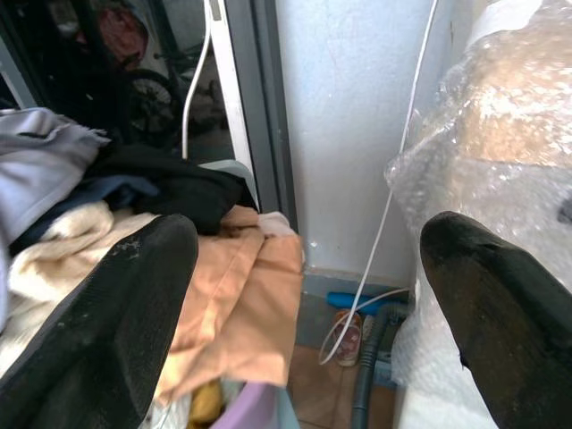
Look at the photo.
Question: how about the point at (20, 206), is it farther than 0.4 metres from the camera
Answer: Nope.

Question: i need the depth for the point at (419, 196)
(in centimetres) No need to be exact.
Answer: 31 centimetres.

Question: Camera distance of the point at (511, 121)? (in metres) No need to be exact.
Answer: 0.24 metres.

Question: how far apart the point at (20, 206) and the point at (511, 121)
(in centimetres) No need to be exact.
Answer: 32 centimetres.

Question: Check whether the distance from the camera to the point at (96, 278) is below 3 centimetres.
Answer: Nope.

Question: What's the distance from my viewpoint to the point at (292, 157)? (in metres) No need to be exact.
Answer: 0.83 metres.

